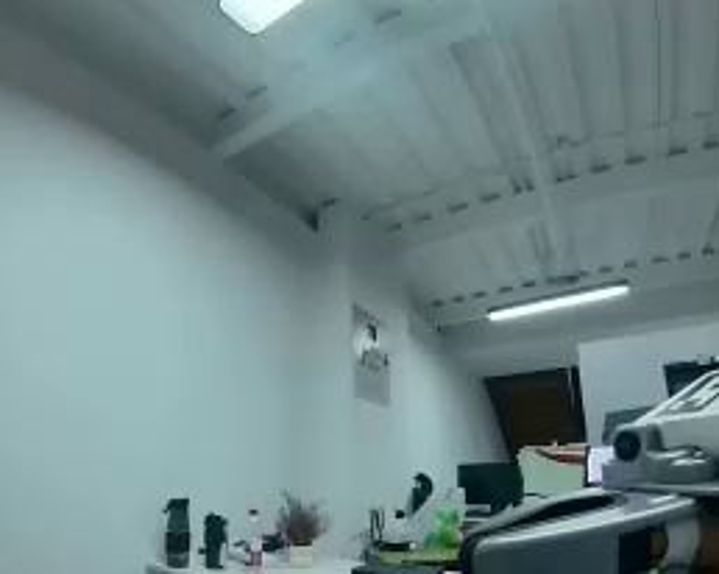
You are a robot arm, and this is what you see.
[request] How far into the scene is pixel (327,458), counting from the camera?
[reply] Around 215.4 cm.
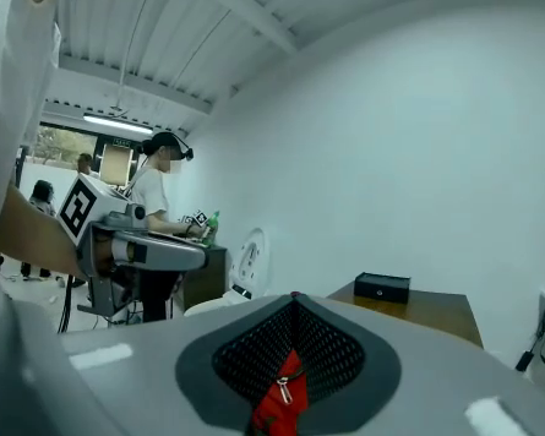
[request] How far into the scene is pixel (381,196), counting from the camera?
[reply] Around 87.3 cm.
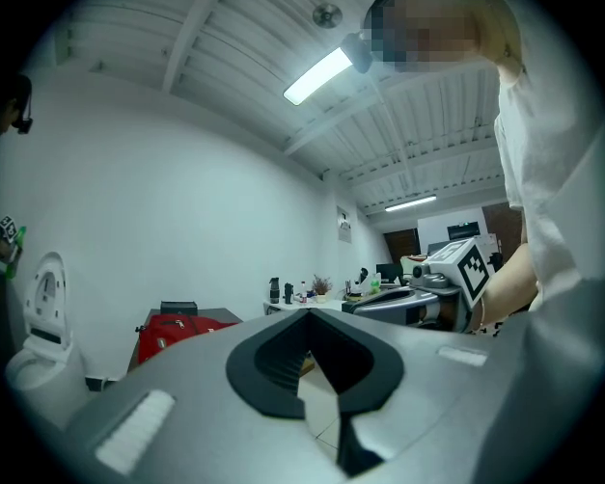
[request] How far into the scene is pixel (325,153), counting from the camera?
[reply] Around 217.0 cm.
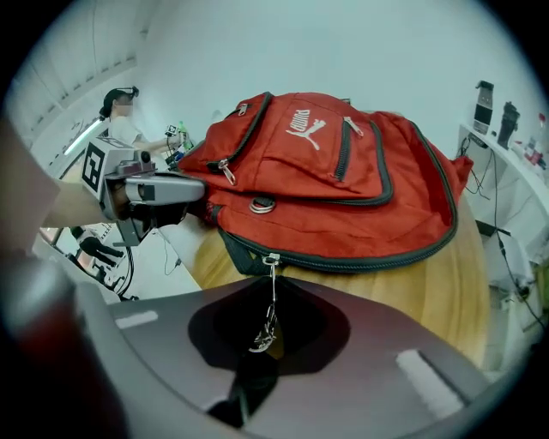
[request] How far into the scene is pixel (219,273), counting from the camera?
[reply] Around 15.0 cm.
